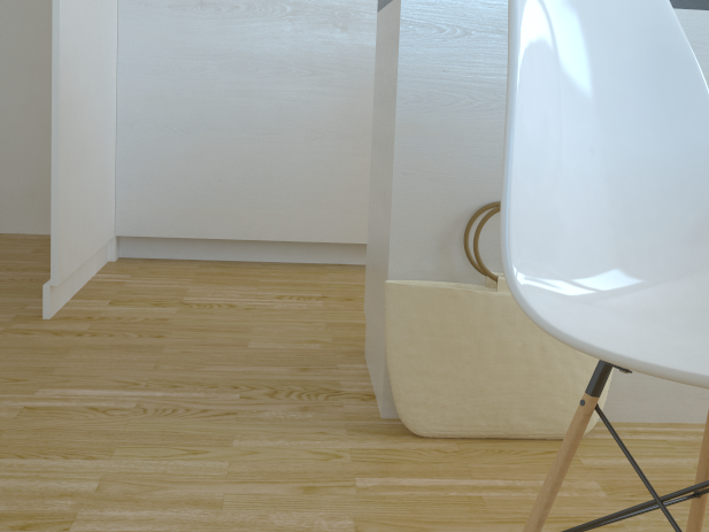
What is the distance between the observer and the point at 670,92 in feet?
4.24

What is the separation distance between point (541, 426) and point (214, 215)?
2.11 meters

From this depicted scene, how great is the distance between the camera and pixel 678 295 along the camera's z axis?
1.25 meters

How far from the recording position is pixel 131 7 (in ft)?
12.4

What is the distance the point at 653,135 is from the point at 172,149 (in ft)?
9.27

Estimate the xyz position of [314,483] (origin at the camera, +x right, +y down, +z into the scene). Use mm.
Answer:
(-72, 392, 1869)

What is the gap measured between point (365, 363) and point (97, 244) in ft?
4.39

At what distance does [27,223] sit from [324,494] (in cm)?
307

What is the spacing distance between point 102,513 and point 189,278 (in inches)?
78.8

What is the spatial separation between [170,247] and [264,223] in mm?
398

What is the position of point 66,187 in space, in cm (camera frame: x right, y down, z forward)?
(-85, -23, 303)

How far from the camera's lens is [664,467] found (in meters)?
2.01

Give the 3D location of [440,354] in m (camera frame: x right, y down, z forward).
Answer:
(0.18, 0.18, 2.07)

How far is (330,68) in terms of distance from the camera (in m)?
3.86

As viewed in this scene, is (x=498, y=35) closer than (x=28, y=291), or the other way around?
(x=498, y=35)

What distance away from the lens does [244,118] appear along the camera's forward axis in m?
3.88

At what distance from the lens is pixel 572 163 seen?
1201 millimetres

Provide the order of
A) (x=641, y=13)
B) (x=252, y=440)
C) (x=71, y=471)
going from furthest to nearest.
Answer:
1. (x=252, y=440)
2. (x=71, y=471)
3. (x=641, y=13)

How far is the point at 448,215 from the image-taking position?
7.11ft

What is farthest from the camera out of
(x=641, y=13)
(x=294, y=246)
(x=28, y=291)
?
(x=294, y=246)

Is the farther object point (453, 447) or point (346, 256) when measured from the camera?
point (346, 256)

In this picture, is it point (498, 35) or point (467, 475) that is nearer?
point (467, 475)

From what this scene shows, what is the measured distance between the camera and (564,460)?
114cm
